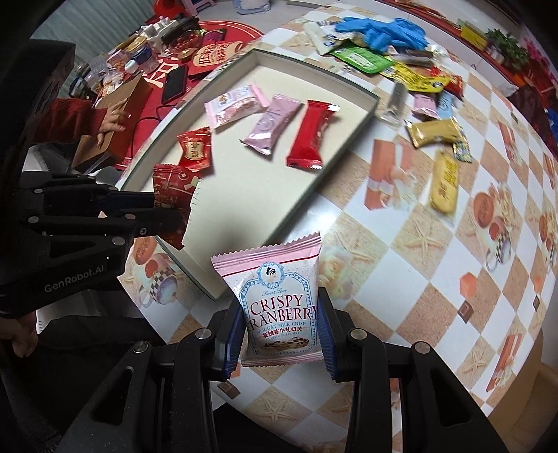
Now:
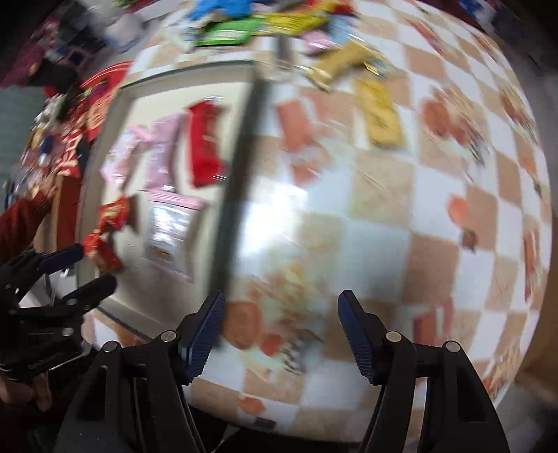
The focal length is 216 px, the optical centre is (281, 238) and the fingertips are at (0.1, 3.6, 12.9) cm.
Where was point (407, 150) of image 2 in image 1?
[452, 221]
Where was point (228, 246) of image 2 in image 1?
[292, 223]
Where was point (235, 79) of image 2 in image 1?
[358, 103]
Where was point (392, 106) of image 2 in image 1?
[456, 184]
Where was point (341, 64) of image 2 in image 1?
[436, 135]
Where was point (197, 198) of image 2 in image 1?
[287, 173]
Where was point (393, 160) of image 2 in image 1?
[439, 223]
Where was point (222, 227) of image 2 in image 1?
[296, 206]
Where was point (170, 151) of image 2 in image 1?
[279, 124]
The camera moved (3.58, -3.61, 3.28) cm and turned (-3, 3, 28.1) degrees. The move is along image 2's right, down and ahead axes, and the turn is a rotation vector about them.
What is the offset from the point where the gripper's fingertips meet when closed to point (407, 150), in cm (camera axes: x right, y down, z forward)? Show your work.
Match in image 1: (452, 221)
Lens distortion: too large to triangulate
Depth ≈ 16.7 cm
Right of the camera ≈ 12.0 cm
Down from the camera ≈ -8.3 cm
Offset = (right, down, depth) − fingertips = (12.0, -8.3, 16.7) − (0.1, 3.6, 12.9) = (11.9, -11.9, 3.8) cm
Would closing now pinch that exact spot? no
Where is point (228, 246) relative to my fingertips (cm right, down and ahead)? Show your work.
Match in image 1: (292, 223)
Lens distortion: small
With the camera's turn undone = (292, 223) rotated by (3, -3, -28.1) degrees = (270, 211)
Parallax in x = 270 − 228 = 42 px
Pixels from centre = 270 − 281 = -11 px
Depth = (focal length × move right − pixels from centre × move ahead) / parallax = (216 × 3.58 − (-11) × 3.28) / 42 = (773.28 − (-36.08)) / 42 = 809.36 / 42 = 19.3 cm
Right of the camera = (x − centre x) × depth / focal length = (228 − 281) × 19.3 / 216 = -4.7 cm
Down from the camera = (y − centre y) × depth / focal length = (246 − 238) × 19.3 / 216 = 0.7 cm
Offset = (right, down, depth) − fingertips = (-4.7, 0.7, 19.3) − (0.1, 3.6, 12.9) = (-4.8, -2.9, 6.4) cm
Would closing now pinch that exact spot? no
